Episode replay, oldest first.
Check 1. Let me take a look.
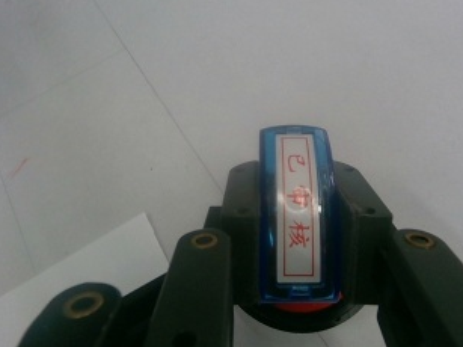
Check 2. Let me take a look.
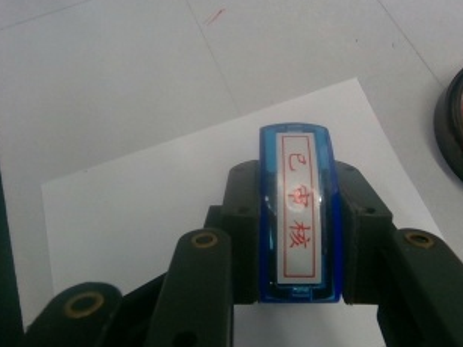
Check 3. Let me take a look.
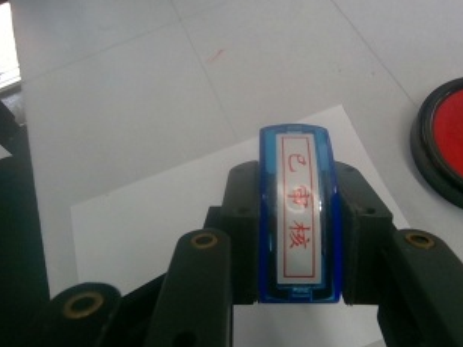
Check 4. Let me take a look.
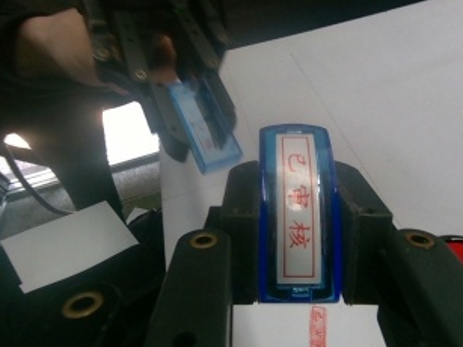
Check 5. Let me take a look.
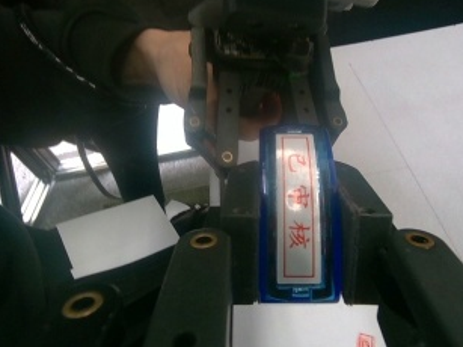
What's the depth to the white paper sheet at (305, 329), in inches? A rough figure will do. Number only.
9
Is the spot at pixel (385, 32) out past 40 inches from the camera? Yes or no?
No
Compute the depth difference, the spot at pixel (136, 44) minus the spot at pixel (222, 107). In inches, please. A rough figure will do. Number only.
4
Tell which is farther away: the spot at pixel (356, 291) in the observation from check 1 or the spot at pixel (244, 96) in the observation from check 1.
spot at pixel (244, 96) in the observation from check 1
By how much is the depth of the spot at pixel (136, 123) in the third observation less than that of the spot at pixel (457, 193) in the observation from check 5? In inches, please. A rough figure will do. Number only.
3
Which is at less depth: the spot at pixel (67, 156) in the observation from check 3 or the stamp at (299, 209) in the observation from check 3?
stamp at (299, 209) in the observation from check 3
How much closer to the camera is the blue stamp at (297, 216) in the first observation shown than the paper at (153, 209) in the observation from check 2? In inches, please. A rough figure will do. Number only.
2
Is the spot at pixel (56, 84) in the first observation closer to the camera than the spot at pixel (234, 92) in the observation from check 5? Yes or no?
No
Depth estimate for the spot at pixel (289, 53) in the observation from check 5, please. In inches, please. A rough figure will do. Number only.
6
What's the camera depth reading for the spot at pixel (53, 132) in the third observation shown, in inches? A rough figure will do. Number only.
8
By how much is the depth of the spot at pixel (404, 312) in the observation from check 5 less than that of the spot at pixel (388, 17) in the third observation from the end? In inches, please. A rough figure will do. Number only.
5
